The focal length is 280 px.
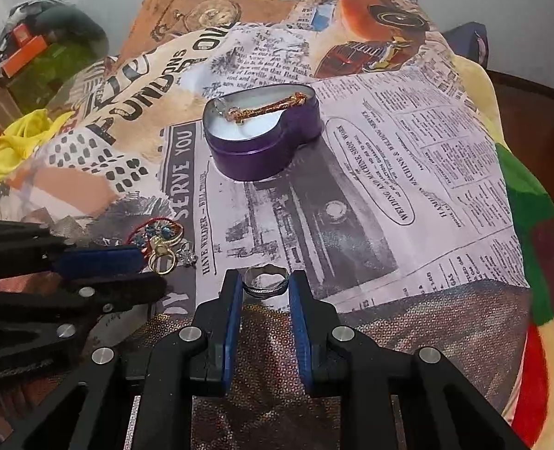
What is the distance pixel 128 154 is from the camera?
0.234 meters

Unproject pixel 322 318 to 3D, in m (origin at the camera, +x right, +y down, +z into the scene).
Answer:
(0.015, 0.031, 0.090)

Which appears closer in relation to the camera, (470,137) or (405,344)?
(405,344)

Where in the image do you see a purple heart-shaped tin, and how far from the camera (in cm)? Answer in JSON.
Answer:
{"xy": [265, 156], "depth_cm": 19.1}

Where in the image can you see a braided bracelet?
(270, 110)

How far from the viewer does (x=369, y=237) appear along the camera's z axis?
0.514 ft

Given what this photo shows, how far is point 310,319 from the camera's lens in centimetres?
8.9

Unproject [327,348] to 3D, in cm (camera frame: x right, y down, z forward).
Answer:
(1.5, 3.6, 7.8)

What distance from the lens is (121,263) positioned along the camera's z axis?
15.2 centimetres

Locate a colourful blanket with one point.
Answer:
(547, 273)

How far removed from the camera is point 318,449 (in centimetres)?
9.8

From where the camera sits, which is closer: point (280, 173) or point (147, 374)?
point (147, 374)

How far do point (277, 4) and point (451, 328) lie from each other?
2.725 ft

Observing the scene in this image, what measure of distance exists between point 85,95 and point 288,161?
102.0cm

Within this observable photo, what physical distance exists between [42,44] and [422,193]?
1.756m

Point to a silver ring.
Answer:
(265,281)

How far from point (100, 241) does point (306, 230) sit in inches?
5.39

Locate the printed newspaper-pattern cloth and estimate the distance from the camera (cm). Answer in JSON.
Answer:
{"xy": [408, 191], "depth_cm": 17.9}

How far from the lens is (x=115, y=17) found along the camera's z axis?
1118 millimetres

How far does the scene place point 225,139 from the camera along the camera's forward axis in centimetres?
18.8

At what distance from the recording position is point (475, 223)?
0.155m

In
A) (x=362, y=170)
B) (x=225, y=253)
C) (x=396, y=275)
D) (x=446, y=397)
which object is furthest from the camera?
(x=362, y=170)
